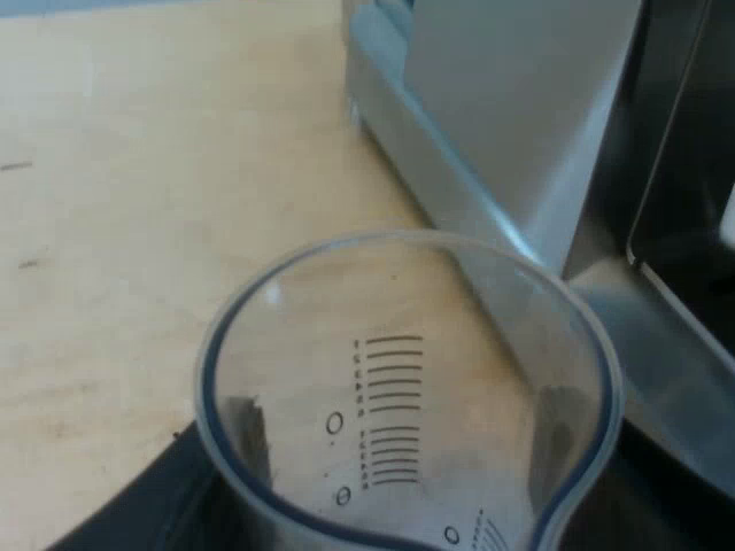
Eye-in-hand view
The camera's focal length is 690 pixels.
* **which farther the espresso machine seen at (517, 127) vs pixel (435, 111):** Pixel (435, 111).
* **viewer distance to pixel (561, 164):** 18.6 cm.
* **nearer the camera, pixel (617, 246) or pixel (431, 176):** Pixel (617, 246).
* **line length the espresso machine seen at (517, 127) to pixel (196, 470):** 14.6 cm.
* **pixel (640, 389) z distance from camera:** 17.2 cm.
